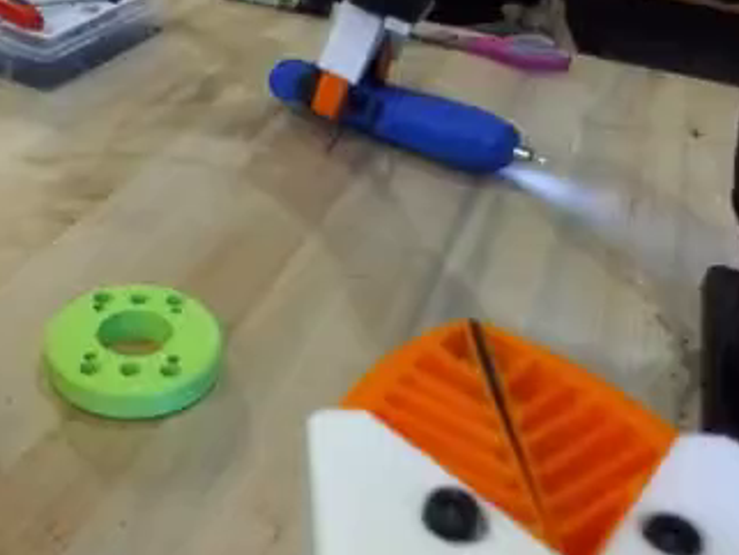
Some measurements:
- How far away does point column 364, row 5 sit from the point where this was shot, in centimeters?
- It's roughly 61.1 cm from the lens.
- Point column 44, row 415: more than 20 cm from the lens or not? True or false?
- True
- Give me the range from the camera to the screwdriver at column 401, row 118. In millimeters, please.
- Around 664 mm.
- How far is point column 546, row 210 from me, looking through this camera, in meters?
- Roughly 0.628 m from the viewpoint.
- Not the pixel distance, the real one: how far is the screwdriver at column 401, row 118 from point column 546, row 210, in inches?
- Around 5.2 in, point to point.
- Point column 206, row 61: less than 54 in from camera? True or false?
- True
